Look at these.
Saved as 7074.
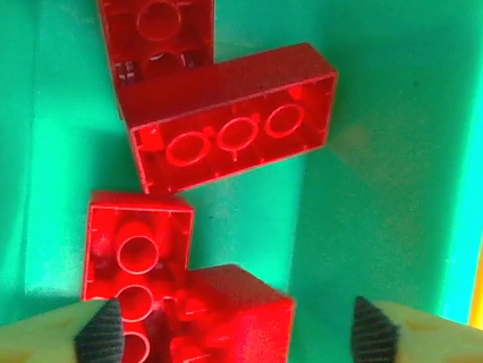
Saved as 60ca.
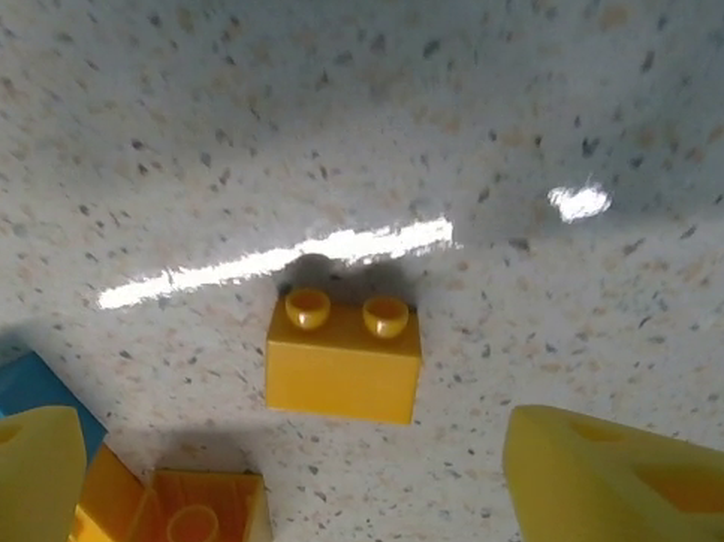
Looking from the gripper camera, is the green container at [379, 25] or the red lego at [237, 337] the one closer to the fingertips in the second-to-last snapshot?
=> The red lego.
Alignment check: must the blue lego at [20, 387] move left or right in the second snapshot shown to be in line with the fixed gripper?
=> Right.
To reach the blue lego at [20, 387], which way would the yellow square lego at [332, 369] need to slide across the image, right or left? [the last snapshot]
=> Left.
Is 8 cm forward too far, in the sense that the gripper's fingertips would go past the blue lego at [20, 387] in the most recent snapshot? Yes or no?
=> Yes.
